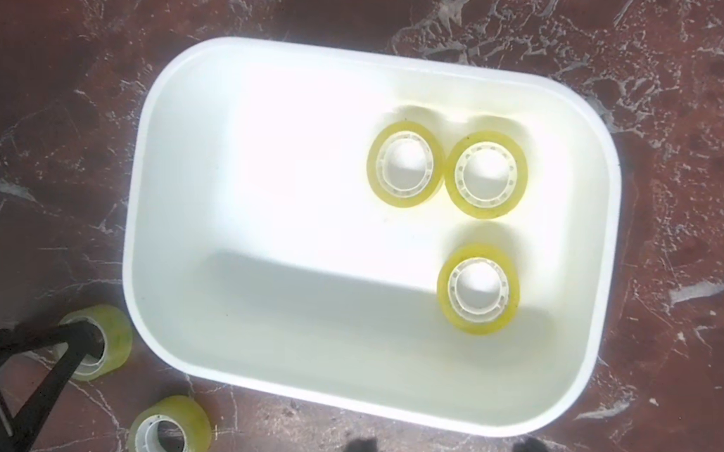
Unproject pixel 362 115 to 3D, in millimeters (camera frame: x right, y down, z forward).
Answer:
(2, -65, 297)

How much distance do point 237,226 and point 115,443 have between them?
0.166 meters

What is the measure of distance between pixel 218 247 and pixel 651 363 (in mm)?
278

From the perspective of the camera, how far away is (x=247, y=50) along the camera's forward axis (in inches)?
9.78

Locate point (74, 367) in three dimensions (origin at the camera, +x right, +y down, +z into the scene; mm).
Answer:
(-167, 78, 323)

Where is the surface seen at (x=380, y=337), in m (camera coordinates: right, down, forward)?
(0.014, 0.063, 0.301)

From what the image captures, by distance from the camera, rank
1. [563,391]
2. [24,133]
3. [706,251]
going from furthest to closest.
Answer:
[24,133]
[706,251]
[563,391]

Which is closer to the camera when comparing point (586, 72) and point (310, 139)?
point (586, 72)

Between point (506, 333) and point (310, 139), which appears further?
point (310, 139)

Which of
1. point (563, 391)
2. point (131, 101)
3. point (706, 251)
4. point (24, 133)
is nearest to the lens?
point (563, 391)

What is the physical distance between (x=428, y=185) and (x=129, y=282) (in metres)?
0.165

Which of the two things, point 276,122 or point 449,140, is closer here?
point 449,140

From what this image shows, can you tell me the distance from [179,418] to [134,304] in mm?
95

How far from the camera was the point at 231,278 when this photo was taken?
32.6 cm

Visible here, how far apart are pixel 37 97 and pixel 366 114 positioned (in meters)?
0.233

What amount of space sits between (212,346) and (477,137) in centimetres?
18.3

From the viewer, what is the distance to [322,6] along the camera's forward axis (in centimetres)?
30.4

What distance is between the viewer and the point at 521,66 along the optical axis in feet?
0.895

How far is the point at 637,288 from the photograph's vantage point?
10.40 inches

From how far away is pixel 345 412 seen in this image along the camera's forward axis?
0.319m

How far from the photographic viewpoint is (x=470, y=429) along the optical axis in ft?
0.756

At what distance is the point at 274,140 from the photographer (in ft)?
1.031

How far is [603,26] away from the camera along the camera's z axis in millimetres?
258
